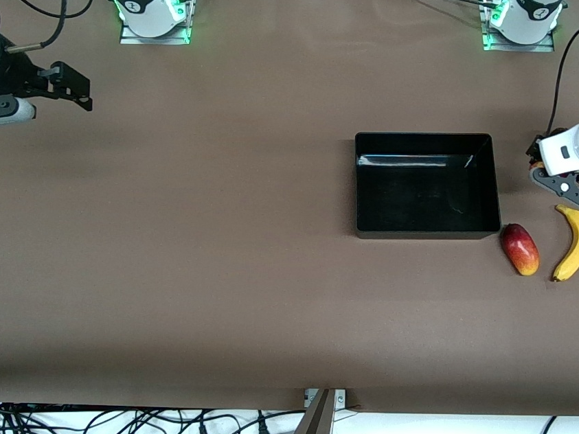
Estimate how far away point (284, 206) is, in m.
1.10
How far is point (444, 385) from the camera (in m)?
0.97
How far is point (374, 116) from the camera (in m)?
1.19
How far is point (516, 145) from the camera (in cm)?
115.6
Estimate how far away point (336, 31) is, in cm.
126.0
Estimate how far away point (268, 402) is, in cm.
95.9
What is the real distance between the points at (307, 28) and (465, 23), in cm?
45.1
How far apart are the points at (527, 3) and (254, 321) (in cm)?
103.7
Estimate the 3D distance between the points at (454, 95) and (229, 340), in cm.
84.1
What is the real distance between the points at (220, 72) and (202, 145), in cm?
22.4
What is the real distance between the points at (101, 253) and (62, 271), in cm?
9.2
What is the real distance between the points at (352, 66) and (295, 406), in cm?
85.5
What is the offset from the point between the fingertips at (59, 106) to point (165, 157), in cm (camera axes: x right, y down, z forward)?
0.2, 4.2, 44.2
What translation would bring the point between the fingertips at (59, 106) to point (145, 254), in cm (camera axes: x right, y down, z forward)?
-1.3, 27.9, 35.7
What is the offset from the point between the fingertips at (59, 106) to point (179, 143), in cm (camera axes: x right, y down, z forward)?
3.4, 0.3, 45.3
